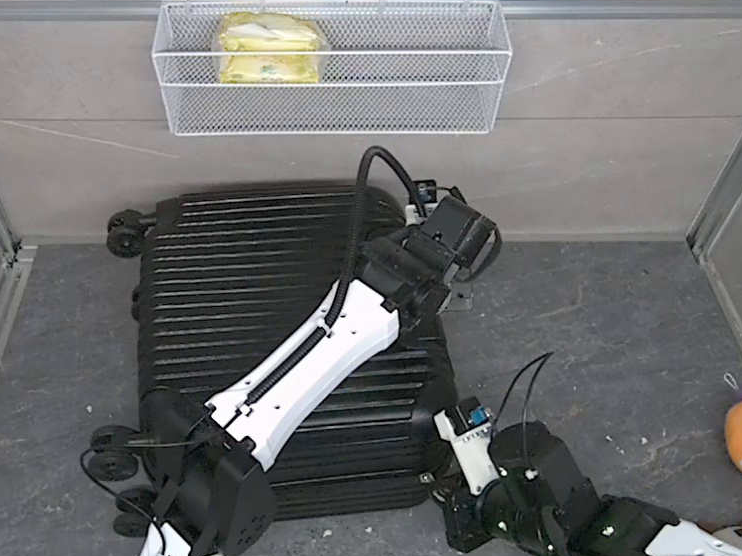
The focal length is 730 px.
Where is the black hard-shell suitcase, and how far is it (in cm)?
(375, 443), 78.4 cm
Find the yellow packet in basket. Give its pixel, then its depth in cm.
(254, 49), 89.0 cm
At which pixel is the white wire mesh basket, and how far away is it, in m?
(382, 65), 0.914 m
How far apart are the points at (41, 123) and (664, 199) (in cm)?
100.3
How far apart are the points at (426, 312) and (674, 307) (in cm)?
66.9
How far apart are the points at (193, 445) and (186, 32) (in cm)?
57.0
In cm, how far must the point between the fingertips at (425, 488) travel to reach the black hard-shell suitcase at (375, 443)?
10.5
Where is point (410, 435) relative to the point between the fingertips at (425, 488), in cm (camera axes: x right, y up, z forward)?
-2.4, 7.1, -5.4
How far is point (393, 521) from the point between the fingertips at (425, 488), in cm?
10.8
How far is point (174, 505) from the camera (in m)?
0.629
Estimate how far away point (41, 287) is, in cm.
117.7
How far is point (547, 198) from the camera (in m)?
1.208
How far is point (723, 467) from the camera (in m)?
0.960
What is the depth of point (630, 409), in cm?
103.0
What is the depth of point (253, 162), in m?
1.151
